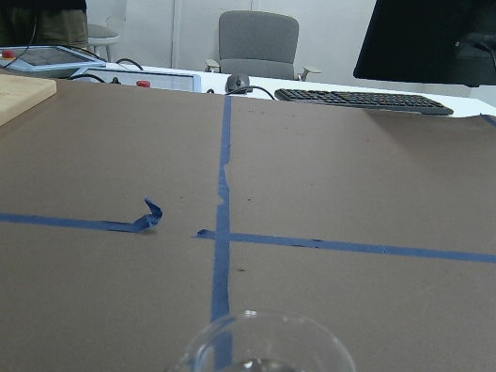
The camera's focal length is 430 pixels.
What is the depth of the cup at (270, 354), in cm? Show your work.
Actual size ≈ 7.9 cm
Edges: (184, 354), (348, 354)
Size in pixels = 348 − 184 = 164 px
Depth = focal length × actual size / size in pixels = 430 × 7.9 / 164 = 20.7 cm
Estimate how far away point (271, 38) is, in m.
2.330
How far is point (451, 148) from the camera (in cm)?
53.4
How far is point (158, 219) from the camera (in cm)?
31.1
